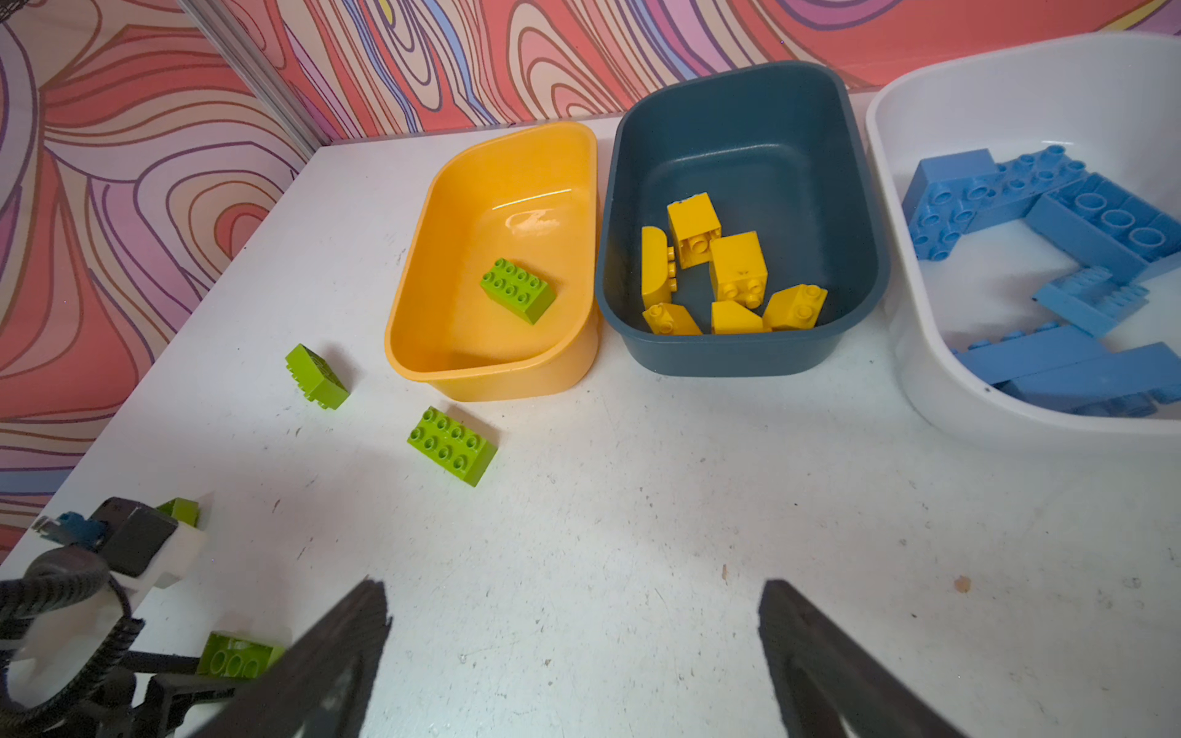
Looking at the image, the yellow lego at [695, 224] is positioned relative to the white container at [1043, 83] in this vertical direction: down.
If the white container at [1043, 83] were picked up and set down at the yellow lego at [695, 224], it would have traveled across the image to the left.
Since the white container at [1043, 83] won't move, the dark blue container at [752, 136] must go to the right in the image to meet it.
